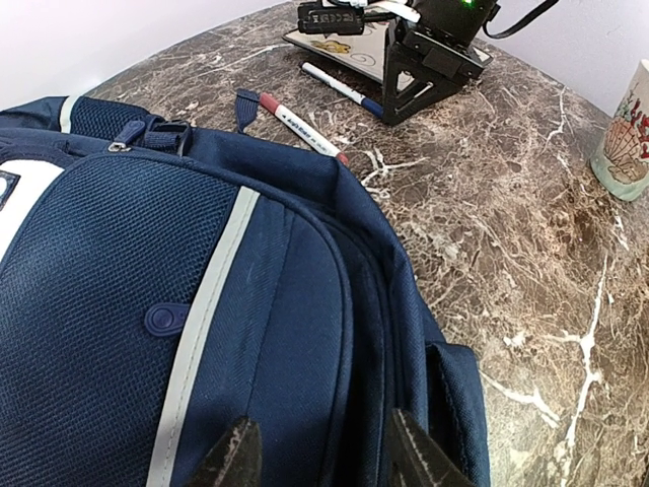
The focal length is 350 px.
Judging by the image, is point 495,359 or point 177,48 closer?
point 495,359

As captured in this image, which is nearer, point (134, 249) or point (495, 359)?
point (134, 249)

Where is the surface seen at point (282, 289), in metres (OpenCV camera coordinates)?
(-0.013, 0.017, 0.135)

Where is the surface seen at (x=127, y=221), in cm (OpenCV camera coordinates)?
(-8.4, -1.0, 13.9)

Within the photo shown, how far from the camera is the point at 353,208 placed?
6.28 inches

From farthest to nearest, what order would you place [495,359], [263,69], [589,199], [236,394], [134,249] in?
[263,69] → [589,199] → [495,359] → [134,249] → [236,394]

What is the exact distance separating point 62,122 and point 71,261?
0.158m

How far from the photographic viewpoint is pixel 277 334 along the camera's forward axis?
0.125 metres

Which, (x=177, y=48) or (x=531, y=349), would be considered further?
(x=177, y=48)

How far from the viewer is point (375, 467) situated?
102 mm

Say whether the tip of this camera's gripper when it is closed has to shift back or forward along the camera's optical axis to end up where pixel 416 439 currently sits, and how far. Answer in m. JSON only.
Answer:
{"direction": "back", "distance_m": 0.020}

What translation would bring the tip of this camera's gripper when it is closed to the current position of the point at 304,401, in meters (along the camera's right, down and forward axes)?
(-0.006, 0.000, 0.019)

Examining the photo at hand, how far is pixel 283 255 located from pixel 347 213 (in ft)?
0.129

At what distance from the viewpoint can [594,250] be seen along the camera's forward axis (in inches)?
9.61

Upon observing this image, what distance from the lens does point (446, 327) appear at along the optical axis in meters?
0.209

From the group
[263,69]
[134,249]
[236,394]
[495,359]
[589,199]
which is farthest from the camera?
[263,69]

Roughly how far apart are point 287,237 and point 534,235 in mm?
220

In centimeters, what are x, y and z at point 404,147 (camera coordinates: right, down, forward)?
(8.0, -8.8, 29.9)

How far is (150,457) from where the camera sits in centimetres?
9.6

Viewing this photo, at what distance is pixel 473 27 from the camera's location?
206 mm

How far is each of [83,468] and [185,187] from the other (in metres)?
0.128

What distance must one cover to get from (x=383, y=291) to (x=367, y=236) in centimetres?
2.5

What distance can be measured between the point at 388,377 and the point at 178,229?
10.4 cm

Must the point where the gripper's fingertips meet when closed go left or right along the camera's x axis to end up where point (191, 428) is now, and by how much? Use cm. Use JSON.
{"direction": "left", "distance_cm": 4.5}

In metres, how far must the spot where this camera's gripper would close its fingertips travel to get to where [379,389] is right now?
0.034

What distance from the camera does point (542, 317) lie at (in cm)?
21.2

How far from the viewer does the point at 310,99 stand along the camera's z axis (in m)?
0.335
